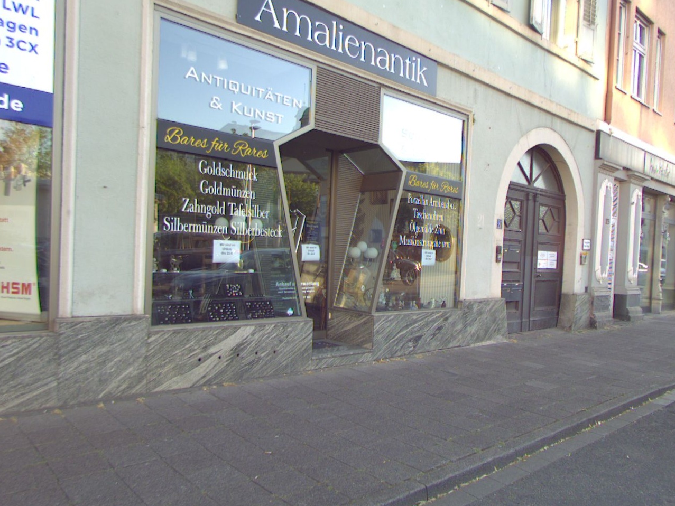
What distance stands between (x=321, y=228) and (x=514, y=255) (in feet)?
12.6

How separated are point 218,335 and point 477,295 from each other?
439 cm

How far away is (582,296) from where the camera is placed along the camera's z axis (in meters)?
10.0

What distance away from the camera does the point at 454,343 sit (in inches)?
294

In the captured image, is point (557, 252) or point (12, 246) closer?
point (12, 246)

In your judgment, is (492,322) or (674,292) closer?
(492,322)

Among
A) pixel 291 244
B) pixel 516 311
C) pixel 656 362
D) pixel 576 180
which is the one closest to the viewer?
pixel 291 244

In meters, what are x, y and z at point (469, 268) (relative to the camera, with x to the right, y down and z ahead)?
(1.95, 0.22, 7.75)

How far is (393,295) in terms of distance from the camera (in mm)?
8458

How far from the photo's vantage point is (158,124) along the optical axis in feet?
15.2

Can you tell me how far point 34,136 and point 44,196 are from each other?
0.51m

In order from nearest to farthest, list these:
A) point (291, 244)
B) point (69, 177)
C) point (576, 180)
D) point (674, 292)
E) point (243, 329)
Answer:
1. point (69, 177)
2. point (243, 329)
3. point (291, 244)
4. point (576, 180)
5. point (674, 292)

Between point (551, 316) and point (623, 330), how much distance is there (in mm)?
1434

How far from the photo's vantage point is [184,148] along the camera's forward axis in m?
4.76

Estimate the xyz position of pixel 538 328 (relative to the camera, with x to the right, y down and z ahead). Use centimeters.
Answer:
(362, 131, 940)

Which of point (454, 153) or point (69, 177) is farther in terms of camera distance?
point (454, 153)

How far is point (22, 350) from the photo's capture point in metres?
3.89

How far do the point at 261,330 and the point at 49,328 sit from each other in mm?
1909

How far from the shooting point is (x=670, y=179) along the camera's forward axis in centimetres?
1323

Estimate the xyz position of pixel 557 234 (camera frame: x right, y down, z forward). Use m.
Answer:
(4.25, -0.34, 10.10)

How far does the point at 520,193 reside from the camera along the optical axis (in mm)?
9155

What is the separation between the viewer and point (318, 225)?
273 inches

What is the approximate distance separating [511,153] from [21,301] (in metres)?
7.07
